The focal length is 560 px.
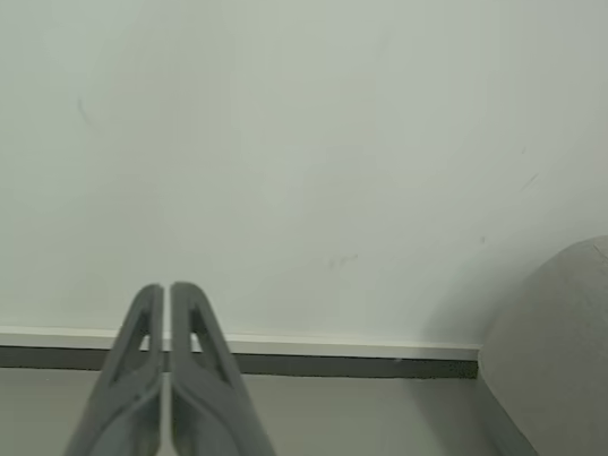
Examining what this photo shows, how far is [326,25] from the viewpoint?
603 mm

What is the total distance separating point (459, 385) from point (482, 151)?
0.375m

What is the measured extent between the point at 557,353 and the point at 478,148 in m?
0.251

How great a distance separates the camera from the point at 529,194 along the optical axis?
0.796 meters

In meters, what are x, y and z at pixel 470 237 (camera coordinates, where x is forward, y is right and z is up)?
(0.797, 0.211, -0.015)

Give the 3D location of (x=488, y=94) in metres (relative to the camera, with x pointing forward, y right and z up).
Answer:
(0.707, 0.201, 0.148)

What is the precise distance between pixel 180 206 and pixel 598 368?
1.528ft

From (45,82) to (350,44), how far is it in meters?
0.315

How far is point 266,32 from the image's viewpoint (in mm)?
582

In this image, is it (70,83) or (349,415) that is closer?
(70,83)

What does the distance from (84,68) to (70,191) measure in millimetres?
132

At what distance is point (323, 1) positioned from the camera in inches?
23.29

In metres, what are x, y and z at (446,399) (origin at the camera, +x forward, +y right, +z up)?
(0.866, 0.207, -0.256)

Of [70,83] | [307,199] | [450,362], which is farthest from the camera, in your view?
[450,362]

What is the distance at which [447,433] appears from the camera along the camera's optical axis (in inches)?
31.46

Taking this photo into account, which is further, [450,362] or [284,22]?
[450,362]

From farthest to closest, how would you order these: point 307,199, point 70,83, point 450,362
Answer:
1. point 450,362
2. point 307,199
3. point 70,83

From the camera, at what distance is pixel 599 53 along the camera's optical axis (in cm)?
73.5

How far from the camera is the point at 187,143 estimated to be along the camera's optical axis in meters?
0.601

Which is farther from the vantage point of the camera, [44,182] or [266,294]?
[266,294]

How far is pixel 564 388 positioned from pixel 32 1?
67.3cm

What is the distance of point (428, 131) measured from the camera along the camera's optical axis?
0.701 m

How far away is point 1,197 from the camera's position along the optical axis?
0.546 m
